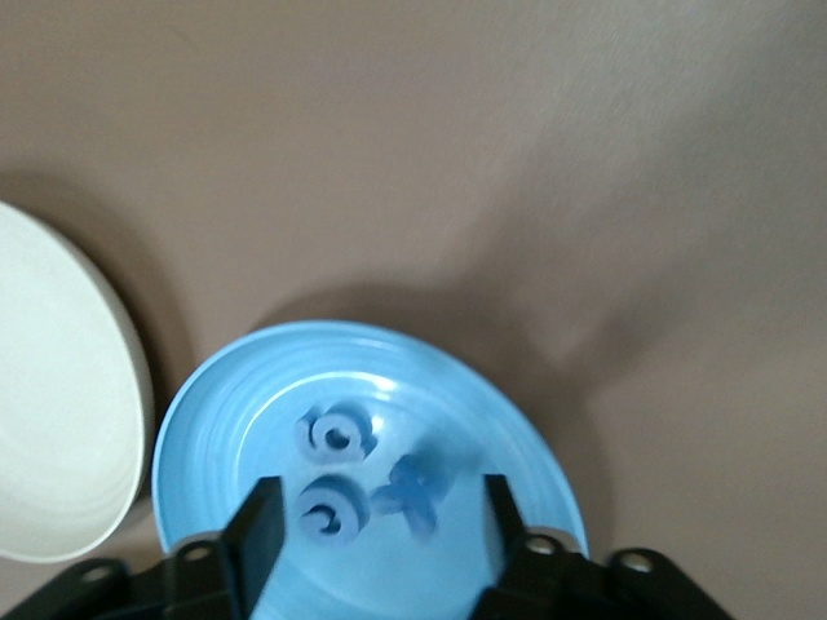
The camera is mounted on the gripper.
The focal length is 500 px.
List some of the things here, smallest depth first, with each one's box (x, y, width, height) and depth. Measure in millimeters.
1. blue plate: [152, 322, 435, 298]; 225 mm
2. white plate: [0, 203, 152, 359]; 276 mm

